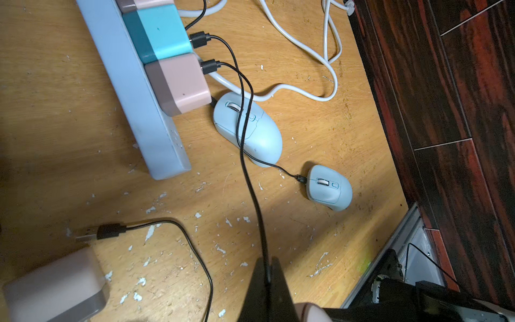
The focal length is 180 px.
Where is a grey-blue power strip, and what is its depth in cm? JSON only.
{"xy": [130, 91], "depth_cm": 14.5}
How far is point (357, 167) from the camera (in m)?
0.395
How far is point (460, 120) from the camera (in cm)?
41.1
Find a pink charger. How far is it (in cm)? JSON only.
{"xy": [181, 83], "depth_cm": 15.7}
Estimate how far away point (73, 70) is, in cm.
16.2
